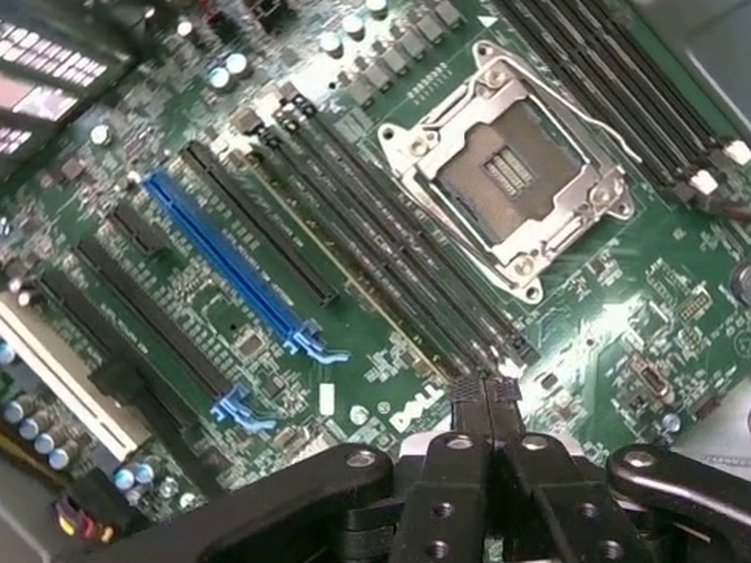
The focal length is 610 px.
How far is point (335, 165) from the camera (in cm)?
26.3
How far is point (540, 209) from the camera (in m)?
0.27
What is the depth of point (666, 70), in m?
0.28
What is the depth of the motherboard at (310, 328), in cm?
26.7
